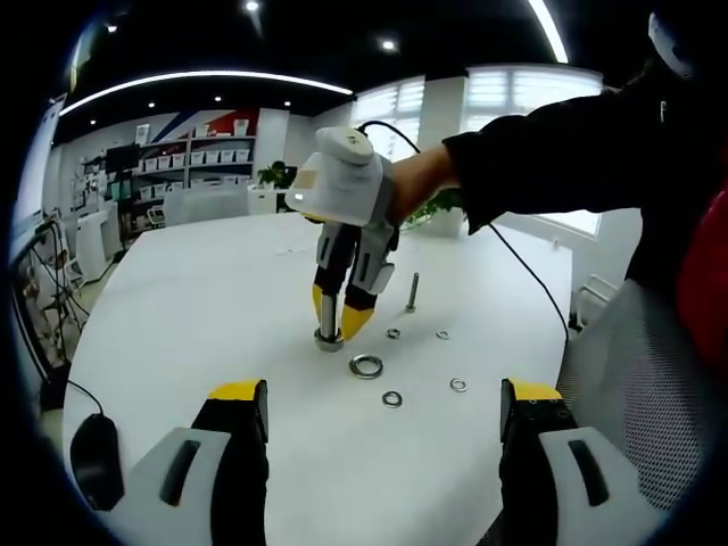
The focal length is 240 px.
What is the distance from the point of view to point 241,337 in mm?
247

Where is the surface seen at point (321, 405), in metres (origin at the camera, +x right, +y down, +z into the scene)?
(-0.050, 0.111, 0.185)

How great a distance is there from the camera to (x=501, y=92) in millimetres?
1892

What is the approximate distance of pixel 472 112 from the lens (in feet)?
7.359

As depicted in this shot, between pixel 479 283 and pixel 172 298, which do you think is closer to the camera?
pixel 172 298

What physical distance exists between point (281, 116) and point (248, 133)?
0.891 m

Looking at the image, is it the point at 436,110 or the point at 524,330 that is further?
the point at 436,110

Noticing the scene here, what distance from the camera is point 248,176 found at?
4.284 meters

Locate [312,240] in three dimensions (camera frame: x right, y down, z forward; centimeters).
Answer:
(-19.1, -10.7, 66.5)

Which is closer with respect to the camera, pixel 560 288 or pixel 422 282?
pixel 422 282

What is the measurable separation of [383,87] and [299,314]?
452.3 centimetres

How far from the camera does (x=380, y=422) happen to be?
0.579 ft

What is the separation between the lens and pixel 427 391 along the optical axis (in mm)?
214

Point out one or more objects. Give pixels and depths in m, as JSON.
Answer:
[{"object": "large bolt", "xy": [328, 324], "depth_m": 0.248}]

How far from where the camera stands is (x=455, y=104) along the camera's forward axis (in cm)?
235.7

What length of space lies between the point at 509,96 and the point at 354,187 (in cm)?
299.9

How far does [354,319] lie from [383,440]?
0.119 meters

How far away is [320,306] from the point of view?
0.859ft
